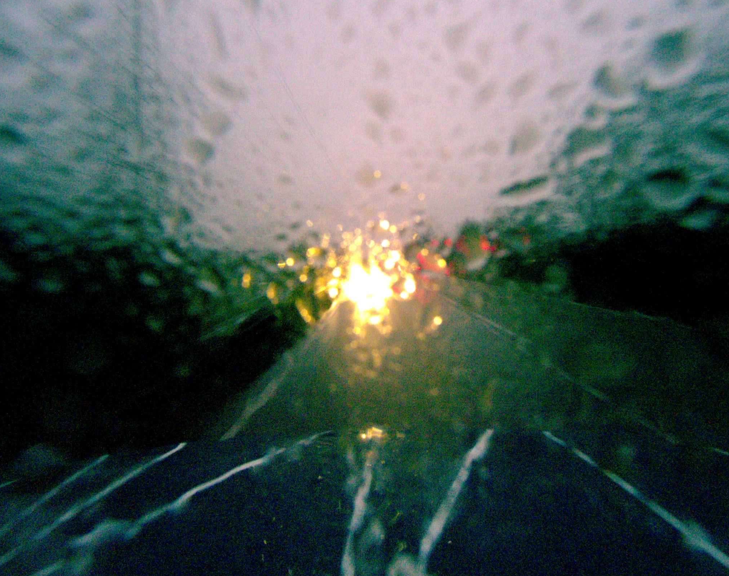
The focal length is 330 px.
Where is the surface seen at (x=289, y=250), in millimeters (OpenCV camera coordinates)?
(-7221, -3689, 32529)

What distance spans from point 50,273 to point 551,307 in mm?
12558

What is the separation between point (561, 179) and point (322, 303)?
1070 inches

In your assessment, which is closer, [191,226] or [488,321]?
[488,321]

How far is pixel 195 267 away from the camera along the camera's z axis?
9426 mm

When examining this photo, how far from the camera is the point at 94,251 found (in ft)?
21.5

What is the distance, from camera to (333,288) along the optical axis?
21.8 metres

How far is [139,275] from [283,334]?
11.1 ft

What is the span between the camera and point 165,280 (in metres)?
8.73

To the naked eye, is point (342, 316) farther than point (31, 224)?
Yes

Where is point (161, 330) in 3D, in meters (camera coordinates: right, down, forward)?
(-4.78, 0.98, 8.12)

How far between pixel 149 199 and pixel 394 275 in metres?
28.7

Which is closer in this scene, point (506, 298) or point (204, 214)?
point (204, 214)

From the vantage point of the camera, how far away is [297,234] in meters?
32.7

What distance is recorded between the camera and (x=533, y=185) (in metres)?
30.0

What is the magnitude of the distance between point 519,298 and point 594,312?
3591 millimetres

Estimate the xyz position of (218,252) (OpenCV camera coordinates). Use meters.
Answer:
(-4.37, -1.08, 10.08)

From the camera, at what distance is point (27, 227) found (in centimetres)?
558

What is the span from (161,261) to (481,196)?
63.7ft

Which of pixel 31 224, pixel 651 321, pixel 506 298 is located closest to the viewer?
pixel 31 224

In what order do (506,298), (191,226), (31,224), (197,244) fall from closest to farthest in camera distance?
(31,224) < (197,244) < (191,226) < (506,298)

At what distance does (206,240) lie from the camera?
1053cm

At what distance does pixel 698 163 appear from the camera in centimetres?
1784
